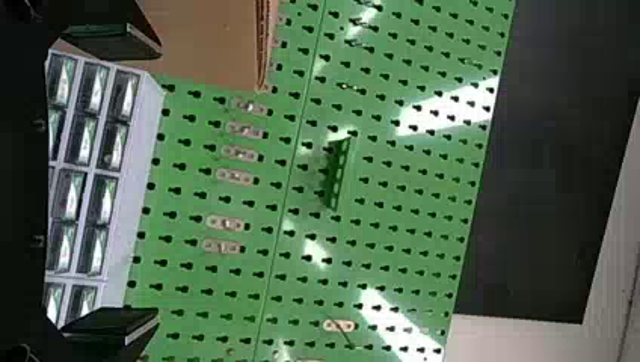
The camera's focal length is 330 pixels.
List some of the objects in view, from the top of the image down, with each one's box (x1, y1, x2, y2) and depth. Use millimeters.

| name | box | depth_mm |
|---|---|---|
| green pegboard | [127, 0, 513, 362] | 737 |
| white drawer organizer | [44, 51, 165, 326] | 484 |
| metal pegboard hook | [323, 314, 356, 347] | 759 |

